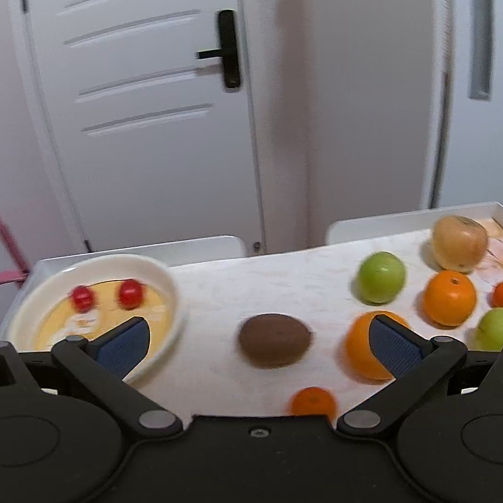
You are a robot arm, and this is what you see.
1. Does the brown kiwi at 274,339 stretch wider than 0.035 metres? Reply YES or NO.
YES.
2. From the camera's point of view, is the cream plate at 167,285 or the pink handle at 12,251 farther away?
The pink handle is the more distant one.
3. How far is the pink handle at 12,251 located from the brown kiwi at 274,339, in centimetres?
roughly 47.4 centimetres
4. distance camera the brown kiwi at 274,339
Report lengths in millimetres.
It's about 283 millimetres away.
